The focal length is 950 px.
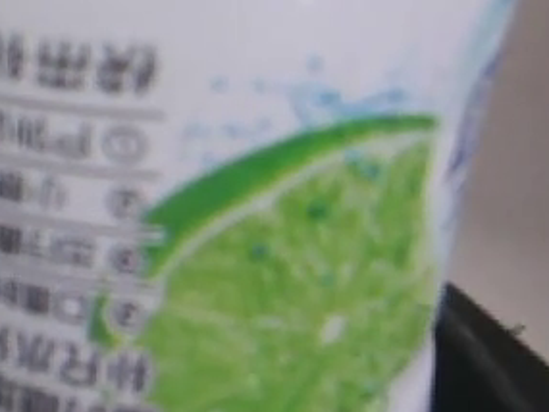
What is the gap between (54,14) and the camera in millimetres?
61

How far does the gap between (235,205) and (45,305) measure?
0.057 ft

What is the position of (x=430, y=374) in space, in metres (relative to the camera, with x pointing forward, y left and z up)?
(0.105, -0.016, -0.017)

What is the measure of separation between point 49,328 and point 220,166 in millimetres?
20

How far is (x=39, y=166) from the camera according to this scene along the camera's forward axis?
6.7cm

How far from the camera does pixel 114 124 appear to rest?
65mm

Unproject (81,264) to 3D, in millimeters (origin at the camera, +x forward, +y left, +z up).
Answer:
(70, 14, -4)

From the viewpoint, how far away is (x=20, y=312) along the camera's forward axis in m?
0.074

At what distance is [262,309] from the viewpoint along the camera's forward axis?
73mm

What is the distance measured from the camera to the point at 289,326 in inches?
2.92

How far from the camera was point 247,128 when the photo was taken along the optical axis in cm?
6.5

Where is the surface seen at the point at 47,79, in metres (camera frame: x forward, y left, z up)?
(0.064, 0.016, 0.009)

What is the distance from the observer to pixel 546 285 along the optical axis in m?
0.189

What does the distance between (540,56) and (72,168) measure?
11.7 cm

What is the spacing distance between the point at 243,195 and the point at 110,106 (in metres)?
0.011

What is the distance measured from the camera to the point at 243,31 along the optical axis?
62mm
